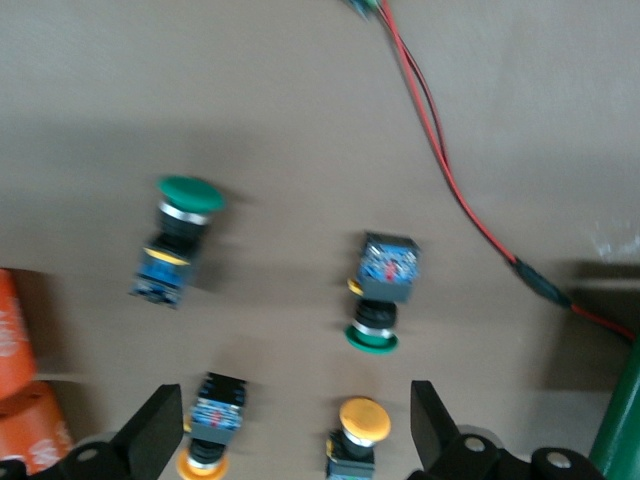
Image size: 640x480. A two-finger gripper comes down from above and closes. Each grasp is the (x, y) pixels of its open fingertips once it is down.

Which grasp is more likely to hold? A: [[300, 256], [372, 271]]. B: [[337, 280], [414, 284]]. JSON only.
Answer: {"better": "B", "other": "finger_hits_object"}

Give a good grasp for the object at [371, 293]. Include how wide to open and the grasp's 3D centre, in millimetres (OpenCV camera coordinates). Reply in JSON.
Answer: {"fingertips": [[332, 280], [416, 291]], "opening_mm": 61, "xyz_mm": [37, 30, 274]}

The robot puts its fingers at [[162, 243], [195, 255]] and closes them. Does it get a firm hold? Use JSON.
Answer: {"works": false, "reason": "too_narrow"}

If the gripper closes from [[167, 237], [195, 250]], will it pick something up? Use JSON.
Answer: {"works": false, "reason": "too_narrow"}

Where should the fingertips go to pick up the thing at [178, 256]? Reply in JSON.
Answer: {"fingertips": [[146, 221], [218, 253]]}

